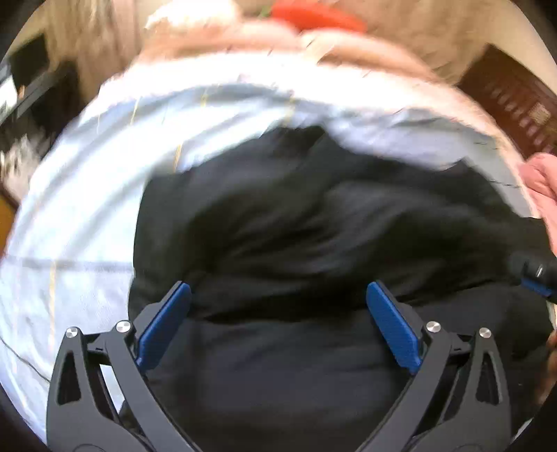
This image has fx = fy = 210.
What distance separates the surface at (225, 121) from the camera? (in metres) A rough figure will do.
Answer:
0.31
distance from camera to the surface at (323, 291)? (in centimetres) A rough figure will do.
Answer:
12
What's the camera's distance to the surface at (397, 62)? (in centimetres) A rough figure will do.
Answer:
63
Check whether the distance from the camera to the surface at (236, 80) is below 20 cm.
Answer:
no
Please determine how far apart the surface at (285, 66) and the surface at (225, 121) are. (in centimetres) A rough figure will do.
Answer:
37
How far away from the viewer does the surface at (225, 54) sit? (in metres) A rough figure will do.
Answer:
0.57
